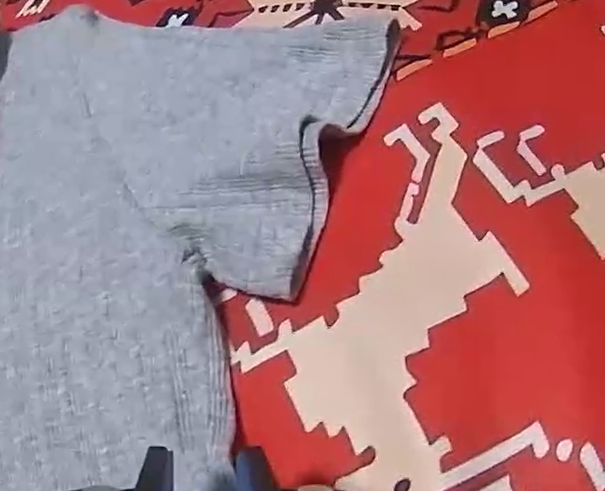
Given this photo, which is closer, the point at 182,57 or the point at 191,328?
the point at 191,328

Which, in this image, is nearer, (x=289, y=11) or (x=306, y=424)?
(x=306, y=424)

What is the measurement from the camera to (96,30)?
0.331 metres

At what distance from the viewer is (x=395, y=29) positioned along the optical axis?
268 mm

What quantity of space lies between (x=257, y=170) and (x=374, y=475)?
117 millimetres

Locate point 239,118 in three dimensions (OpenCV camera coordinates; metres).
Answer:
(-0.025, -0.053, 0.266)

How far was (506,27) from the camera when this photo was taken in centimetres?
26.4

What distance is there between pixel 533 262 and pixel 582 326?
2.8cm

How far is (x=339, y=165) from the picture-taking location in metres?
0.249

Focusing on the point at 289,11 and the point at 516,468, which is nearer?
the point at 516,468

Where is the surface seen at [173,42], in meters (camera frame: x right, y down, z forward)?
(-0.061, -0.101, 0.307)

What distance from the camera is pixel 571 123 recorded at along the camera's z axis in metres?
0.231

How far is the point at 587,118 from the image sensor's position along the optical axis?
230mm

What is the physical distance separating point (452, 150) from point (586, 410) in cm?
10.6

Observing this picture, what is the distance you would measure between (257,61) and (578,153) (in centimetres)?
14.2

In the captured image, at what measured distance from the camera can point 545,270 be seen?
0.672ft

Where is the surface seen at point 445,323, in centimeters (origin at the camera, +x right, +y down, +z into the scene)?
(4.6, 2.4, 20.6)

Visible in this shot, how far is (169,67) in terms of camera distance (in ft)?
0.974

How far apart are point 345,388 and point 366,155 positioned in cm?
9.2

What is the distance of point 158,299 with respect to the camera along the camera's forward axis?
0.761 ft

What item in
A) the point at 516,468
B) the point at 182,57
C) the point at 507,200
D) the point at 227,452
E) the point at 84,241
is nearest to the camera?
the point at 516,468

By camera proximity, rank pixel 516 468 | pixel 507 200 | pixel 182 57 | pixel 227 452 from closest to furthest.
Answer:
pixel 516 468
pixel 227 452
pixel 507 200
pixel 182 57
